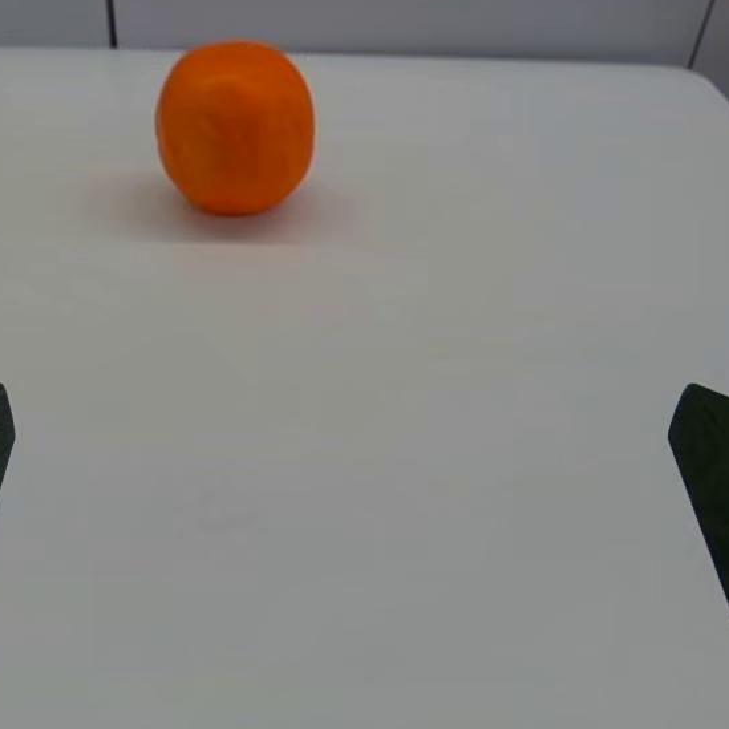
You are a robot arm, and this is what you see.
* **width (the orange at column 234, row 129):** 0.071 meters
